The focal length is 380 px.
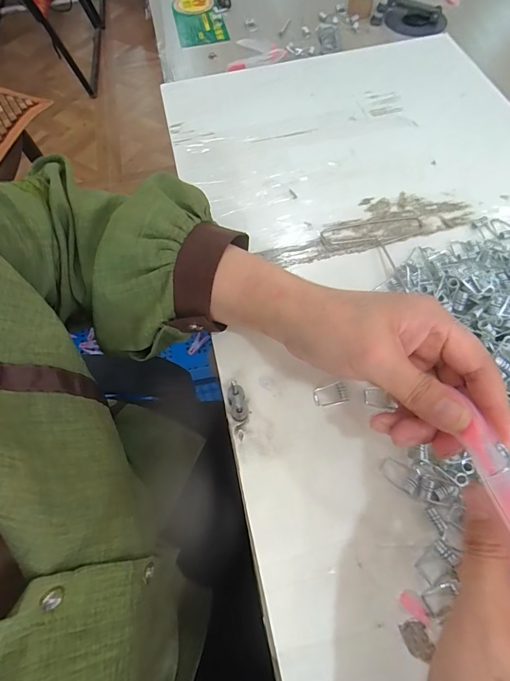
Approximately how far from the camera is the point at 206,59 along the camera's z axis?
48.4 centimetres

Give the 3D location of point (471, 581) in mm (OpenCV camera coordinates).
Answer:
(88, 98, 169)

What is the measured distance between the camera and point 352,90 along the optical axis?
1.375ft

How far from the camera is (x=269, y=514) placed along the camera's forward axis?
0.814ft

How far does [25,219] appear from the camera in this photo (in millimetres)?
246

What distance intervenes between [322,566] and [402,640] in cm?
5.2

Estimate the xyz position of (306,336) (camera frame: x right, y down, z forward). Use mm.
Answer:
(29, -3, 224)

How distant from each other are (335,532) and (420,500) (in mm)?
56

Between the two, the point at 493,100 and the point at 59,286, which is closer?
the point at 59,286

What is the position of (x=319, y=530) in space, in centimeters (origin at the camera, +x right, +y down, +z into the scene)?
(3.9, 11.5, 24.5)

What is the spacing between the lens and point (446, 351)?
0.213 metres

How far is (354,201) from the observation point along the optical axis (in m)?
0.351

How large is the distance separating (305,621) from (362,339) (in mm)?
162

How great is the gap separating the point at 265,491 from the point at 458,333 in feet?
0.488

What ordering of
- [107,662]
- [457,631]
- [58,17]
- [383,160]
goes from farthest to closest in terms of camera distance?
[58,17], [383,160], [107,662], [457,631]

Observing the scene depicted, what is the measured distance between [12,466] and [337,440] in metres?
0.190

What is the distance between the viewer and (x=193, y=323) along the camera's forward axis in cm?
26.9

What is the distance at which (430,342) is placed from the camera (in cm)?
21.4

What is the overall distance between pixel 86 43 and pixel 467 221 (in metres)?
2.130

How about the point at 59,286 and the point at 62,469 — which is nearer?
the point at 62,469

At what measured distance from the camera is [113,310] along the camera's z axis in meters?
0.275

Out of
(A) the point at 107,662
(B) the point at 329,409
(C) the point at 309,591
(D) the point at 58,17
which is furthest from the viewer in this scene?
(D) the point at 58,17

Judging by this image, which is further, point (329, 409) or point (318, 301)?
point (329, 409)
